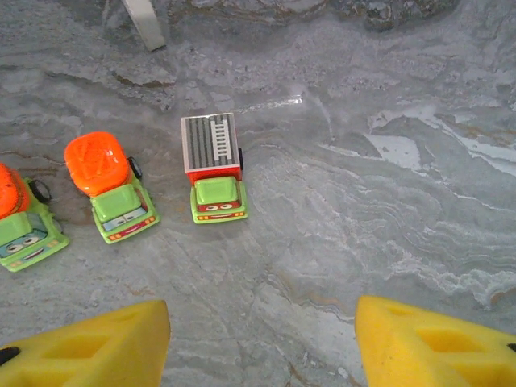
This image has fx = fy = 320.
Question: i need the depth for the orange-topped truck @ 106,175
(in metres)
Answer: 0.146

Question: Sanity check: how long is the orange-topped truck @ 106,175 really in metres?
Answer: 0.054

